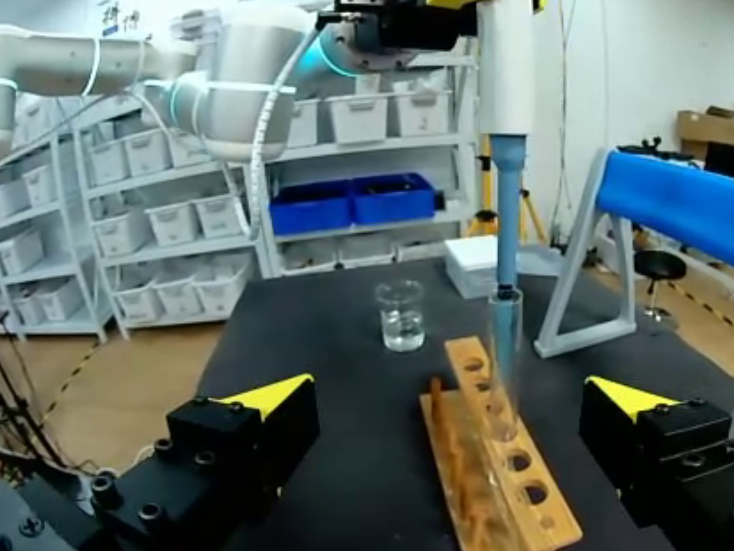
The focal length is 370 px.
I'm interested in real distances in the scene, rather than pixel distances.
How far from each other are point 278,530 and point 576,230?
0.454 m

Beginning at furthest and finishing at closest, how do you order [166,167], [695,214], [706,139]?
[706,139] > [166,167] > [695,214]

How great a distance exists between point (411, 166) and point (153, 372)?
2.032 metres

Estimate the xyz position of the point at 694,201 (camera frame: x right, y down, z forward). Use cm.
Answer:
(27.2, -6.0, 22.3)

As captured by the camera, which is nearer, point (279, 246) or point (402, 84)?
point (402, 84)

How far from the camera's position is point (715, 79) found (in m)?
2.037

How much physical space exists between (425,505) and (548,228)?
8.844ft

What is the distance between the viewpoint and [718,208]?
19.5 centimetres

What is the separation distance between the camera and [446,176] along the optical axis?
7.876ft

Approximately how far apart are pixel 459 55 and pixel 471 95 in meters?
0.379

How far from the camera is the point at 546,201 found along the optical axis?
248.4 centimetres

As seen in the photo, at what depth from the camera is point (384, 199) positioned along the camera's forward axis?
1.834m

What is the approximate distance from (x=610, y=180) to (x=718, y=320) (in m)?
2.036

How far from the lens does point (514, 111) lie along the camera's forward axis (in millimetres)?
151

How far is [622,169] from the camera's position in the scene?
12.59 inches

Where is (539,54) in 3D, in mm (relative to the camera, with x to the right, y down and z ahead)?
(1118, -1538, 2059)

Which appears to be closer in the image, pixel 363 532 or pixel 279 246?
pixel 363 532

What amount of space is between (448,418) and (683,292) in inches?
93.60

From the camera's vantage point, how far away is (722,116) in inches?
81.26

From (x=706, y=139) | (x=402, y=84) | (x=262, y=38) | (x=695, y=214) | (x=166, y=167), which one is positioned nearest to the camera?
(x=695, y=214)

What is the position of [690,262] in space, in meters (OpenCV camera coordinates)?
(1.988, -0.051, 1.698)

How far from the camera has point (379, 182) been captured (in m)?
2.315

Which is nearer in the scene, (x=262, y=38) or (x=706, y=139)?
(x=262, y=38)
